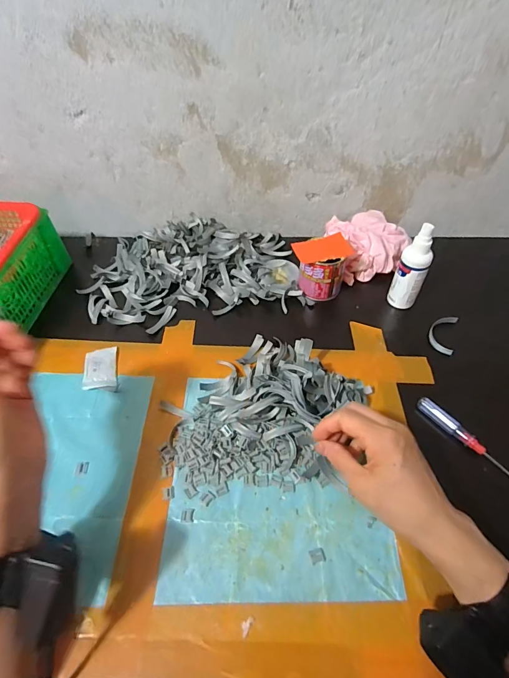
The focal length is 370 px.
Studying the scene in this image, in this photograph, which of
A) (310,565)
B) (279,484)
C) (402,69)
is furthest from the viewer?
(402,69)

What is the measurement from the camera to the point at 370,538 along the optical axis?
0.356 metres

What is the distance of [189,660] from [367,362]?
1.174ft

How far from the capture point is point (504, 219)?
2.142ft

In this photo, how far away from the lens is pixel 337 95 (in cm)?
51.0

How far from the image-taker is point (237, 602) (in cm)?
32.4

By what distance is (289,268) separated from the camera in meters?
0.603

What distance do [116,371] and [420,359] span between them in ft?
1.296

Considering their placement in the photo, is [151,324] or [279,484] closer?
[279,484]

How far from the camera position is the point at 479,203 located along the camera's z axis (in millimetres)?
628

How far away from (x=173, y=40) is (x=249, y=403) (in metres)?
0.461

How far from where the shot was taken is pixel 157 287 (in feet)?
1.905

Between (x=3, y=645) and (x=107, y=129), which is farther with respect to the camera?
(x=107, y=129)

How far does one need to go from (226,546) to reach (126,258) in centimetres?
45.0

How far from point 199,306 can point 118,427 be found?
21.0 cm

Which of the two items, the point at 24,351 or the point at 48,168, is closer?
the point at 24,351

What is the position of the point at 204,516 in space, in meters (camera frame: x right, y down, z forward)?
(-0.049, 0.176, 0.370)

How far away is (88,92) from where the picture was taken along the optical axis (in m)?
0.518

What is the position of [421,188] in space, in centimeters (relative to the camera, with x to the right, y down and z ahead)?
(27.3, -24.6, 60.9)

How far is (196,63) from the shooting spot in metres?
0.487

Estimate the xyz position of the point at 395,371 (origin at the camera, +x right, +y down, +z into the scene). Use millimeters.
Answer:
(181, 41, 480)

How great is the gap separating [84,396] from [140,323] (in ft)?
0.427

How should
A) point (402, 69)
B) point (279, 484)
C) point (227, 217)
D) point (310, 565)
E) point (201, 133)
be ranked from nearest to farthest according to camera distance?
point (310, 565) → point (279, 484) → point (402, 69) → point (201, 133) → point (227, 217)
